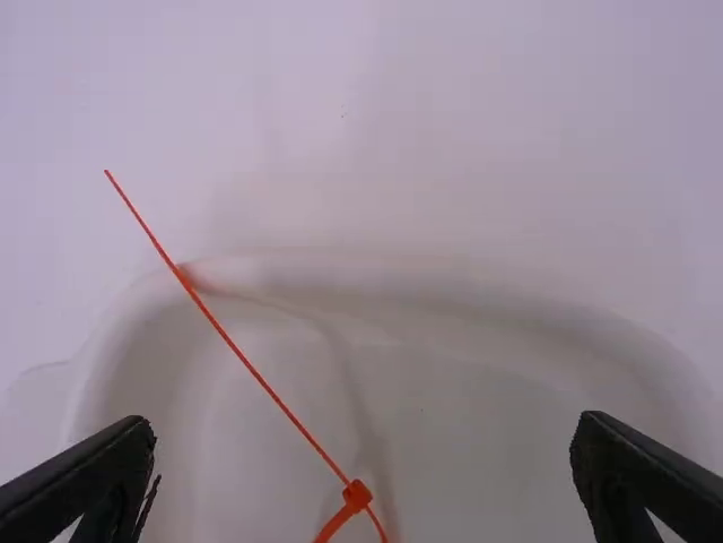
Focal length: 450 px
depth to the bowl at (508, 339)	6.1 in.
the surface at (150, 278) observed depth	5.5 in.
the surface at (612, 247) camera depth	6.4 in.
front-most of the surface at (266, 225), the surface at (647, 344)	The surface at (647, 344).
